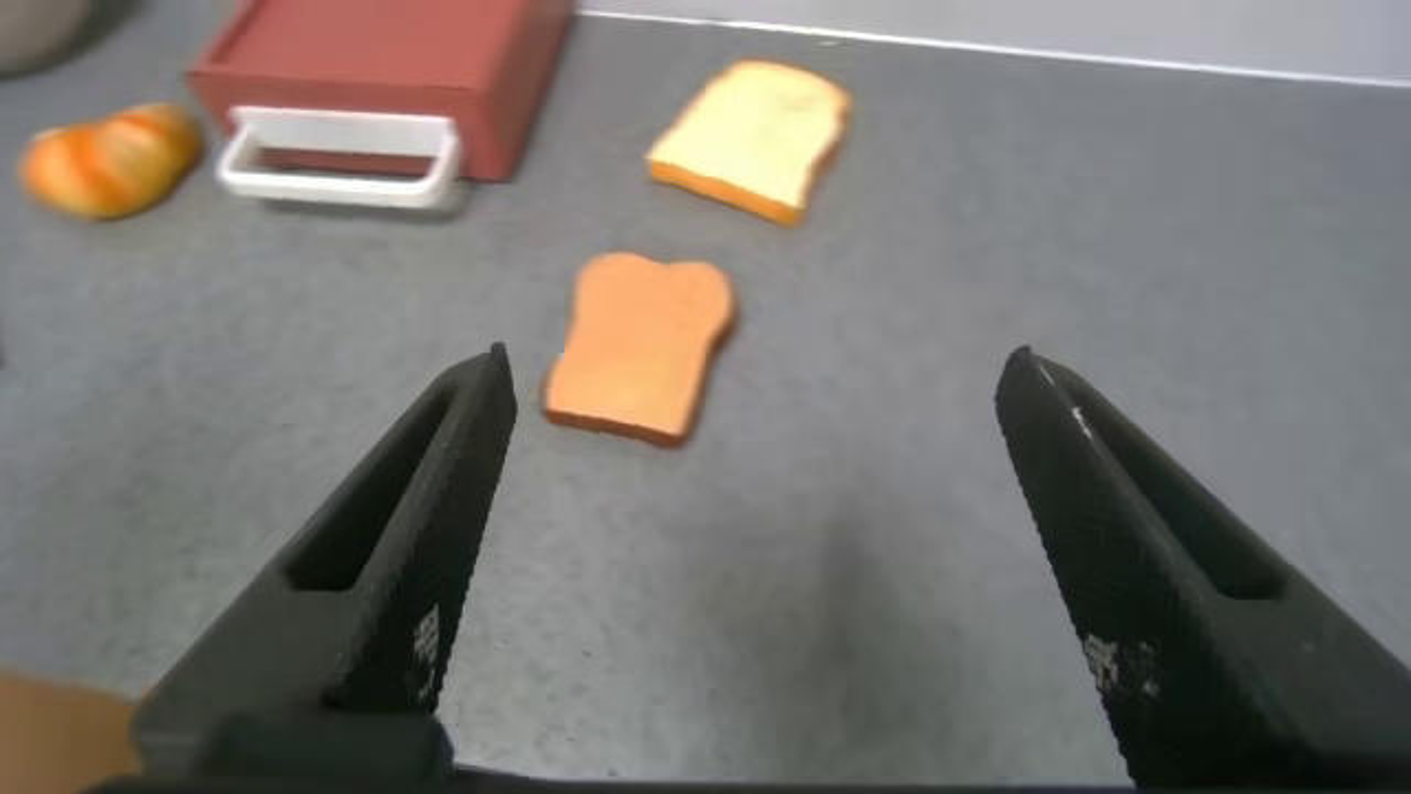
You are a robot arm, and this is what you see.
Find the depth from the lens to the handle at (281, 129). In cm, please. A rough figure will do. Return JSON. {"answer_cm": 47}
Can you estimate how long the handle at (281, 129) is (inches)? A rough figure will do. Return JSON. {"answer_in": 6}
